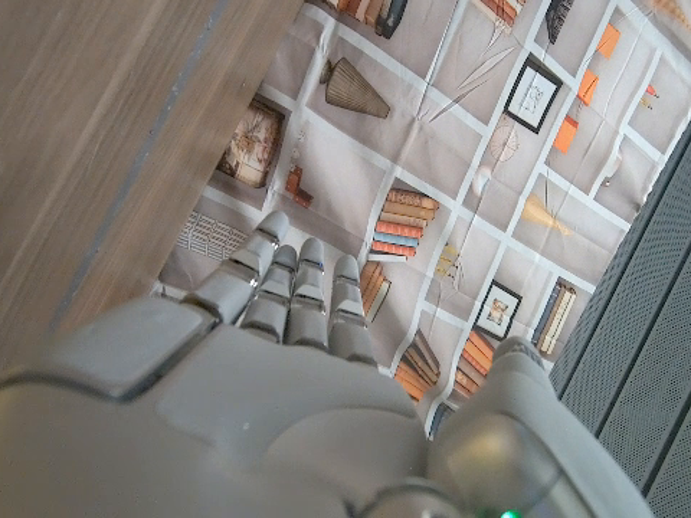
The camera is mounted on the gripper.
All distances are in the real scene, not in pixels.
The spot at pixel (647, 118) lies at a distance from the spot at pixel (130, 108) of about 0.99 meters.
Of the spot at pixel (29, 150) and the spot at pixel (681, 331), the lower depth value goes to the spot at pixel (29, 150).
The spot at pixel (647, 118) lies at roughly 0.72 meters from the camera.
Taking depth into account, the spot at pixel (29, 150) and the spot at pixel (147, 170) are 0.15 meters apart.
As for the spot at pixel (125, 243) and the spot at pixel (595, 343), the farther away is the spot at pixel (595, 343).
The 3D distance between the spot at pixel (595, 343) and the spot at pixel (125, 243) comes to 1.63 meters.
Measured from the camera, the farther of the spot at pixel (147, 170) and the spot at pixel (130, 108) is the spot at pixel (147, 170).
